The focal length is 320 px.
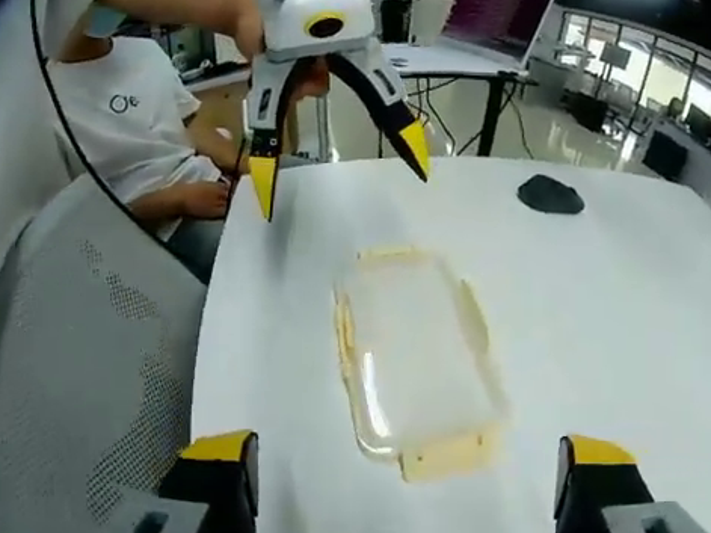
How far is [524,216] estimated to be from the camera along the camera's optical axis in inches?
14.10

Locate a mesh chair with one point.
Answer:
(53,349)

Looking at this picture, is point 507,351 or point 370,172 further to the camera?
point 370,172

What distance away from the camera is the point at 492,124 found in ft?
2.24

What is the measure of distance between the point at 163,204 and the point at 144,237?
0.35 metres

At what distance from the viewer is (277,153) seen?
0.23 metres

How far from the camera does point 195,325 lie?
0.27m

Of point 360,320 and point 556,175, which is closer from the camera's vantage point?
point 360,320

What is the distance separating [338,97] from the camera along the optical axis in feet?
7.34

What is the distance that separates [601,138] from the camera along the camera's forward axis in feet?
10.38

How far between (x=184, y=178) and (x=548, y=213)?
2.186 feet

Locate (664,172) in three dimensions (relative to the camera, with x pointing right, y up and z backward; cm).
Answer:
(375.3, 127.6, -240.3)

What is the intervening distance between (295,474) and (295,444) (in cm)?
2.1

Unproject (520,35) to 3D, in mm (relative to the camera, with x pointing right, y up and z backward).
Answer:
(273, 426, -403)

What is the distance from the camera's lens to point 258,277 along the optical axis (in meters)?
0.30

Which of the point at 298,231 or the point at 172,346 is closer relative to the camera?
the point at 172,346

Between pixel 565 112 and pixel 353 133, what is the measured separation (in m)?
3.76

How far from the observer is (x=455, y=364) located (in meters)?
0.22
